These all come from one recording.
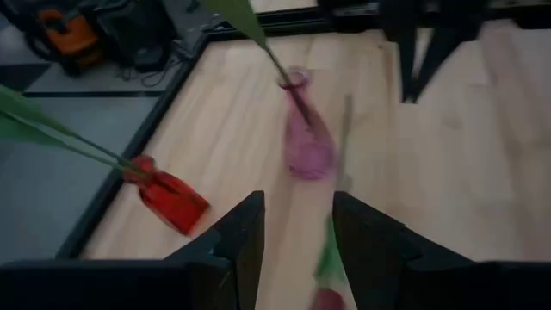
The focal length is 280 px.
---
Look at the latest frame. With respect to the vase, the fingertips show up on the right side of the frame.
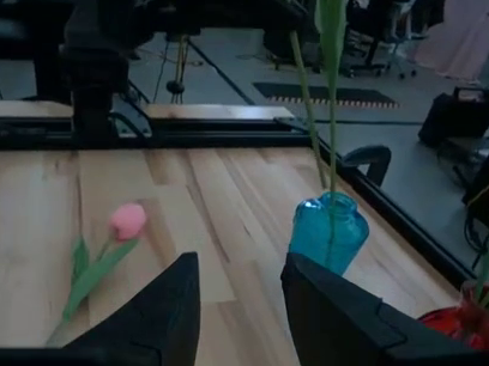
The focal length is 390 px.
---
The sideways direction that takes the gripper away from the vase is left.
